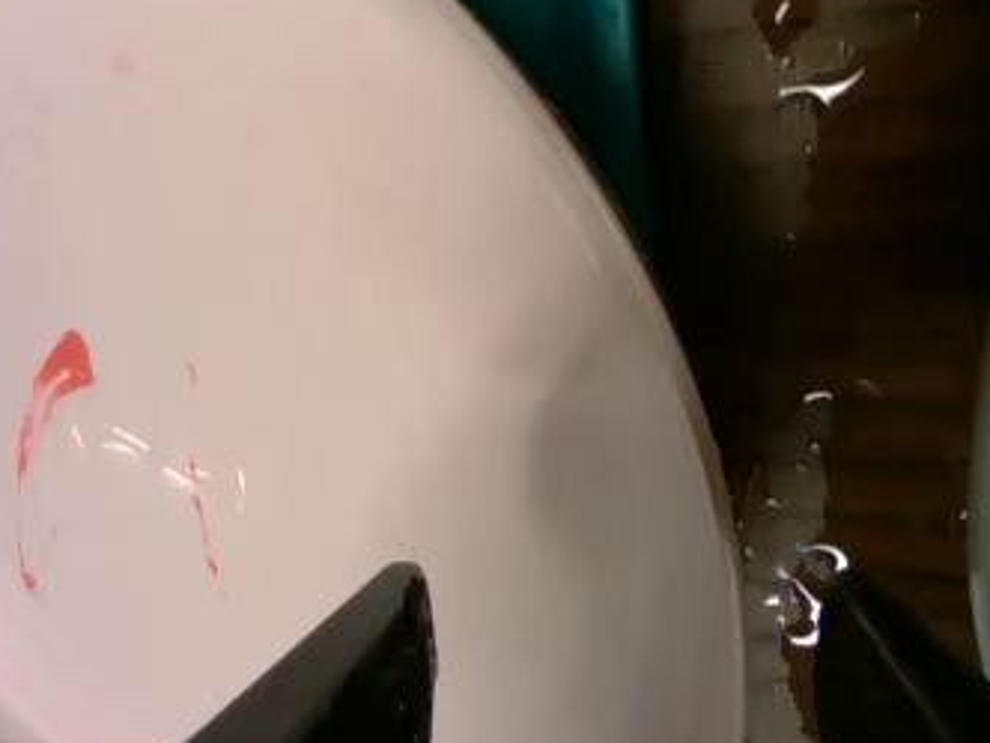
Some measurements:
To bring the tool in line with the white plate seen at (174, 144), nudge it left.
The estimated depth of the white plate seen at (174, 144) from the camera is 5.3 in.
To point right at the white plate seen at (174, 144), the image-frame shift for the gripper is up.
